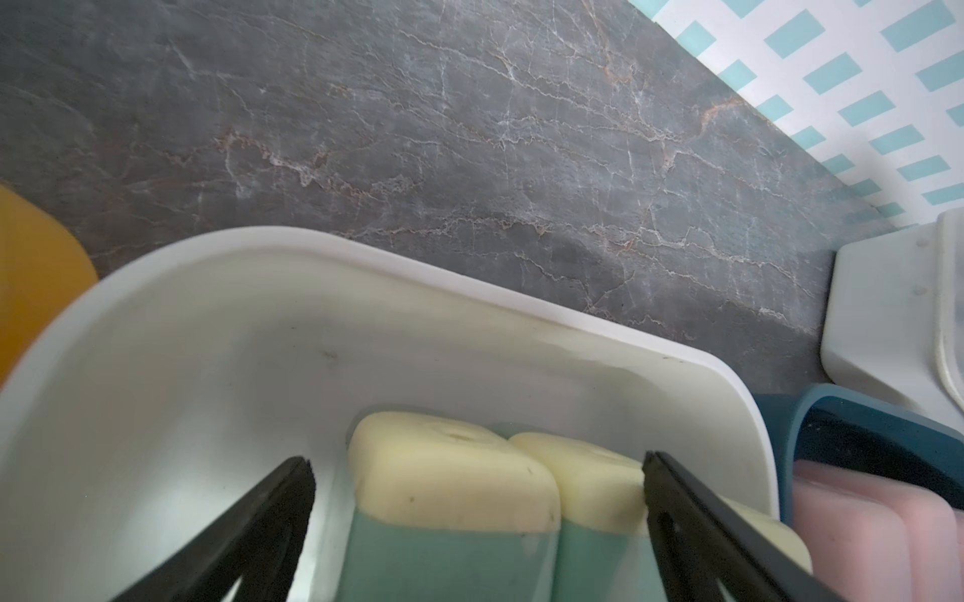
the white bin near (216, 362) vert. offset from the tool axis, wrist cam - 11 mm up
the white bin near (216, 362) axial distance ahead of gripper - 37 mm
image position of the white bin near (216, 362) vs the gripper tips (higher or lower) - higher
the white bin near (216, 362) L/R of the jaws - left
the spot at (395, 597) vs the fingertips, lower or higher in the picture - lower
